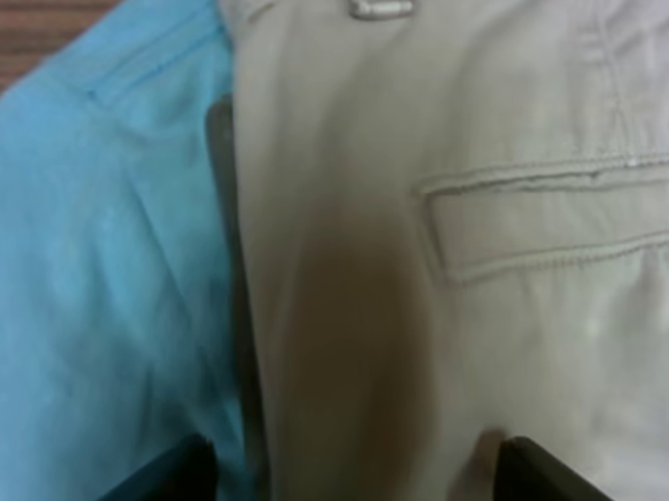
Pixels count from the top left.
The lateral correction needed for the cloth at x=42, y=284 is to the left.
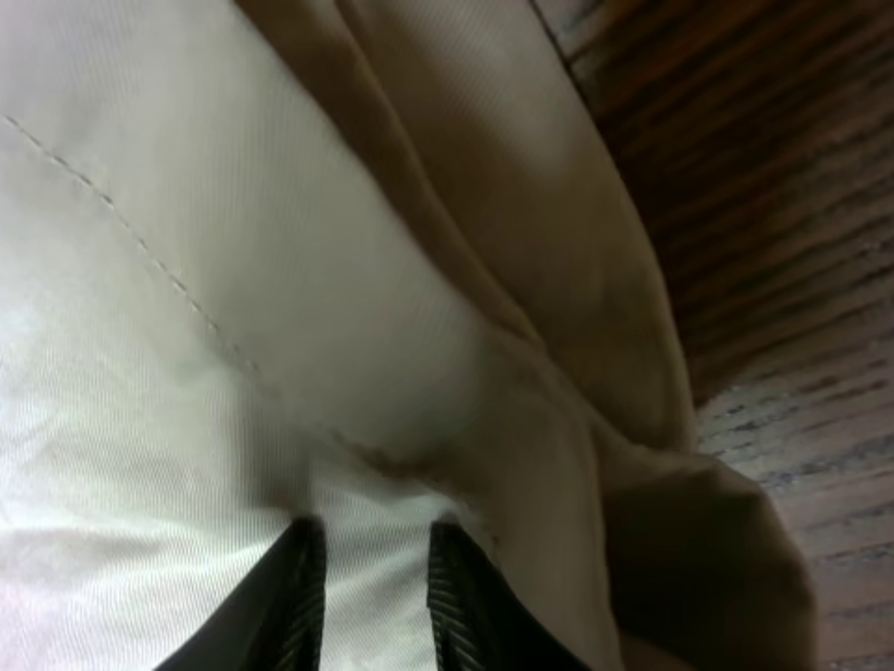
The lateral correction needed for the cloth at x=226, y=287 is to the left.
